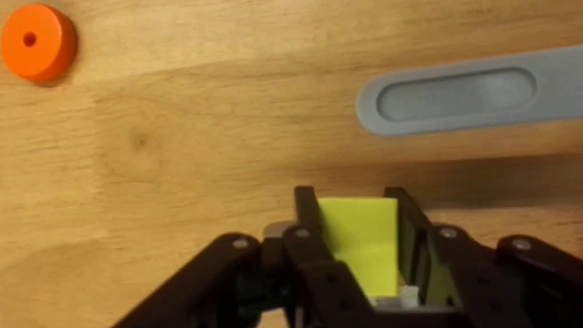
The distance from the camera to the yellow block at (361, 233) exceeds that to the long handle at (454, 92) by 0.031 metres.
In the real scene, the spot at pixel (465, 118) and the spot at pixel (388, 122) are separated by 0.021 metres, point to point.
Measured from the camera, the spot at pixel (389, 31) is 0.180 metres away.
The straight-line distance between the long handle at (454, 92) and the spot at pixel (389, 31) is 0.069 metres.
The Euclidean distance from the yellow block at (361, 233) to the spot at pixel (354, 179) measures 0.034 metres.
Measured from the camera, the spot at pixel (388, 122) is 0.124 metres away.
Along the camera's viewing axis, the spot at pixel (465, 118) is 0.119 metres out.
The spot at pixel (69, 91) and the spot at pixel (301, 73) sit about 0.116 metres from each other.
